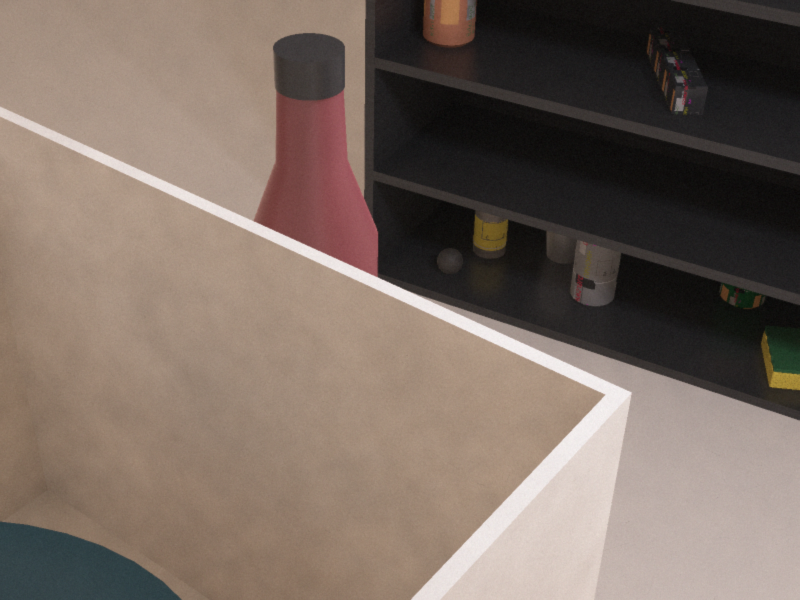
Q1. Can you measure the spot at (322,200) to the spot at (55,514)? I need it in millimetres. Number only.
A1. 214

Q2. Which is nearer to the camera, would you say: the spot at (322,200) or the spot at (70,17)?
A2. spot at (322,200)

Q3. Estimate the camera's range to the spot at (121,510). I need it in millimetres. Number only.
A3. 551

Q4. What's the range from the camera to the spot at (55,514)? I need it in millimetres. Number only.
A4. 579

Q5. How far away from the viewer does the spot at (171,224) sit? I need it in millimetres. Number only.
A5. 417

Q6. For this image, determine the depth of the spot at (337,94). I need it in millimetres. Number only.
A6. 490

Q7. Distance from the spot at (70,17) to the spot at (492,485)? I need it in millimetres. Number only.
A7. 2473

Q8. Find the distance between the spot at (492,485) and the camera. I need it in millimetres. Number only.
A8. 376

